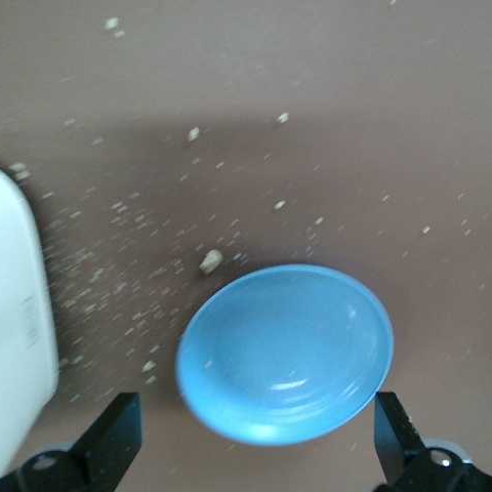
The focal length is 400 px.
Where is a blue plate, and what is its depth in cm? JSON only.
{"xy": [286, 353], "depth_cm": 38.4}
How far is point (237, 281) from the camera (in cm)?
32.5
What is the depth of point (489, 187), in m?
0.35
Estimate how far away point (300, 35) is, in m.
0.28
